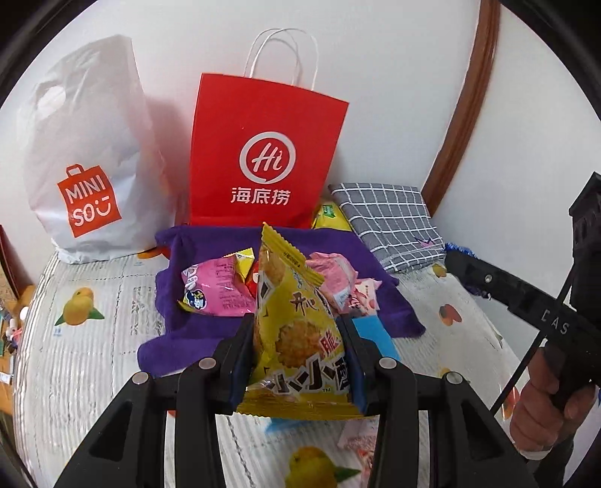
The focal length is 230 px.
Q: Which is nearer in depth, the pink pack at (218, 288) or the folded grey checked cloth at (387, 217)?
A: the pink pack
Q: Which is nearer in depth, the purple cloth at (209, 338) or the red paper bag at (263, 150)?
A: the purple cloth
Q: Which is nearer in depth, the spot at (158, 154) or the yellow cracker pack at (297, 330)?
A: the yellow cracker pack at (297, 330)
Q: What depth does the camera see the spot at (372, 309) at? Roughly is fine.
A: 31 cm
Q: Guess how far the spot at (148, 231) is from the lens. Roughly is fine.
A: 29 cm
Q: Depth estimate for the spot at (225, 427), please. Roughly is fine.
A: 17 cm
